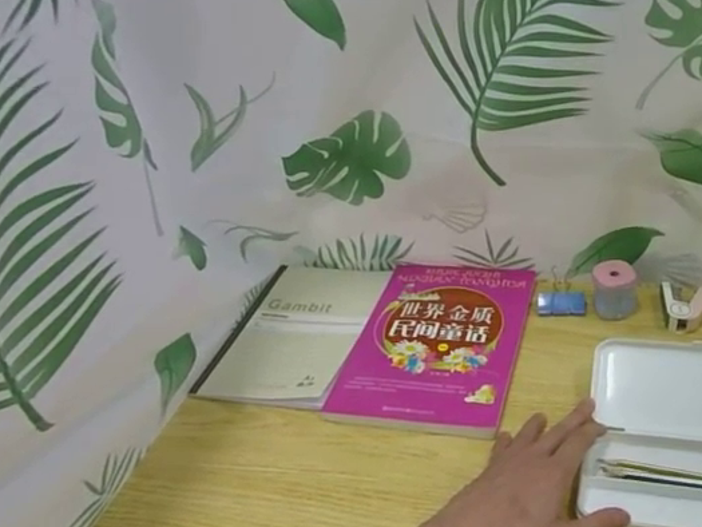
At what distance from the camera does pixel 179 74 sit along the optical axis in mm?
616

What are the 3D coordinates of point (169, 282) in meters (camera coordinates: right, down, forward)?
(-0.139, 0.016, 0.613)

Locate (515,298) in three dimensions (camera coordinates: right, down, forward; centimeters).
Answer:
(17.4, 4.3, 72.9)

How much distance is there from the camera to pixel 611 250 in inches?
27.46

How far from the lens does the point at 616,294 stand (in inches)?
26.26

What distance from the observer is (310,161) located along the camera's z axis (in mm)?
688

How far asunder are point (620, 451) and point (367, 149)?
393 millimetres

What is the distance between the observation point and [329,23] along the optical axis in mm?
554

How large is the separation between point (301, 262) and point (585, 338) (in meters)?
0.359

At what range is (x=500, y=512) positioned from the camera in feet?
1.563

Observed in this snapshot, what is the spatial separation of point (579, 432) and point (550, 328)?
0.169m

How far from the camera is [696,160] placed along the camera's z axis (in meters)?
0.571

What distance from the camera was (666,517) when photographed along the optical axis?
19.80 inches

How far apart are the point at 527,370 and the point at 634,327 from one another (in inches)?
4.96

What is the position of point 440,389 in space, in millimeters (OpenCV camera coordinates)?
(84, 131, 656)

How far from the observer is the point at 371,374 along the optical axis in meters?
0.690
